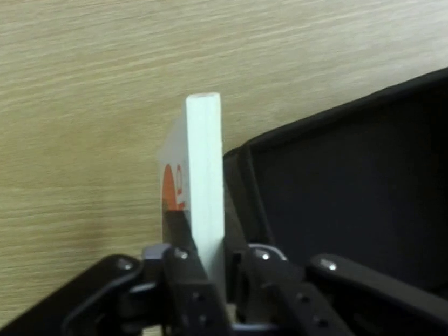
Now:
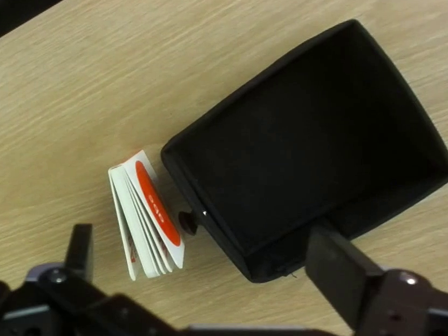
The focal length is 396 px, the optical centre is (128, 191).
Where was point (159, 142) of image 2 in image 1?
hidden
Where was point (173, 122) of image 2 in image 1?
[238, 131]
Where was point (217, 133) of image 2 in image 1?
[292, 159]
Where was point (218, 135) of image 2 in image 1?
[292, 162]
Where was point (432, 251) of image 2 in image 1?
out of view
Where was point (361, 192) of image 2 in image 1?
[446, 280]
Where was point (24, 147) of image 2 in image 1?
[34, 108]
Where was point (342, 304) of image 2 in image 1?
on the gripper
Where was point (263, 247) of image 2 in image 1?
hidden
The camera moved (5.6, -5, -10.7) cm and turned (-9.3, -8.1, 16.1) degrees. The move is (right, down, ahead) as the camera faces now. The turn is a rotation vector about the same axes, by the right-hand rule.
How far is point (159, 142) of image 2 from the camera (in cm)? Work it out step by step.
Match in image 1: hidden, so can't triangulate
Depth ≈ 38.0 cm
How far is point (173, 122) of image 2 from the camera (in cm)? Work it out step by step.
Match in image 1: (238, 131)
Lens distortion: small
With the camera's turn undone = (238, 131) rotated by (9.3, 8.1, -16.1) degrees = (274, 19)
Parallax in y = 19 - 122 = -103 px
Pixels from centre = 19 - 191 = -172 px
Depth = (focal length * move down - pixels from centre * move ahead) / parallax = (396 * (-5) - (-172) * (-10.7)) / (-103) = (-1980 - 1840.4) / (-103) = -3820.4 / (-103) = 37.1 cm
